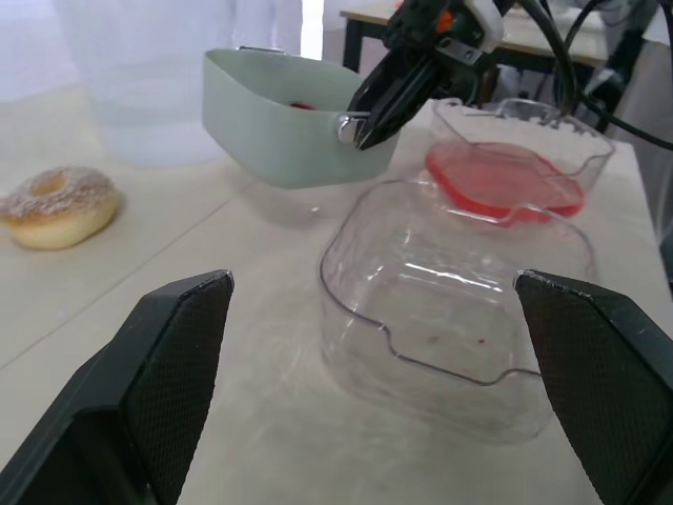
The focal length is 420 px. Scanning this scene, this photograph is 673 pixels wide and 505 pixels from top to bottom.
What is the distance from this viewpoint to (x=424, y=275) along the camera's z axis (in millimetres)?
329

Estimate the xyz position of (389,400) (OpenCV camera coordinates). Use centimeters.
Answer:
(3.1, 8.6, 23.9)

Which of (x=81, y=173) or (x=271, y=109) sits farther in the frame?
(x=81, y=173)

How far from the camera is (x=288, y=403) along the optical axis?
234 millimetres

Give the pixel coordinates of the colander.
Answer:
[280, 132]

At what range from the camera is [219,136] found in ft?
1.14

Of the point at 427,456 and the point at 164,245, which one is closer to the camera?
the point at 427,456

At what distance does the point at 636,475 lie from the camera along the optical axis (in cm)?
6.1

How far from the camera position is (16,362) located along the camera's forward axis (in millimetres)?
242

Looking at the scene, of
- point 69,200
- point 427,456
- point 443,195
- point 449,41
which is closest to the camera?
point 427,456

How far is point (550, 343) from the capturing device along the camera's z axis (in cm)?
8.5

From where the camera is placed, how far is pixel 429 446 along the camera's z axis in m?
0.22

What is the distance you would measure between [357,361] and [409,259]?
4.44 inches

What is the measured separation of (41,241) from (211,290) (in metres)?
0.31

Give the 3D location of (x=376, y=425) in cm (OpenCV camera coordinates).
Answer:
(2.2, 9.6, 22.7)

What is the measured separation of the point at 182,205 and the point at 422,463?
299 mm

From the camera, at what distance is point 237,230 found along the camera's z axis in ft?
1.18

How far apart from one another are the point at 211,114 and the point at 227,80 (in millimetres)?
46
